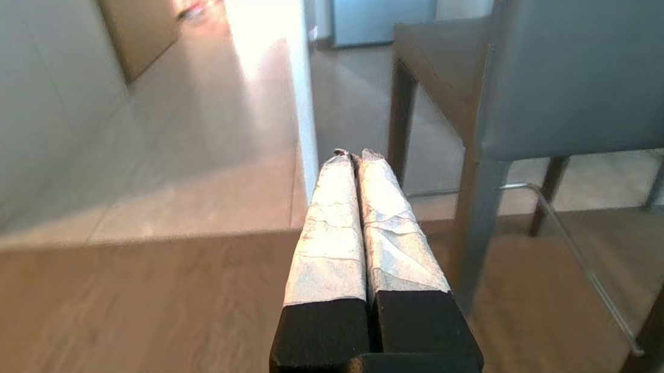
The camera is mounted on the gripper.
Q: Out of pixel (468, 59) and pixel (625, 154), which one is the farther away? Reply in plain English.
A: In this photo, of pixel (468, 59) and pixel (625, 154), the more distant one is pixel (625, 154).
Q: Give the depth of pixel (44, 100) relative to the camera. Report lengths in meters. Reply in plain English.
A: The distance from the camera to pixel (44, 100) is 1.47 m.
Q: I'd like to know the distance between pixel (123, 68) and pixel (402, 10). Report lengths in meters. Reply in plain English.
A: As the crow flies, pixel (123, 68) to pixel (402, 10) is 1.72 m.
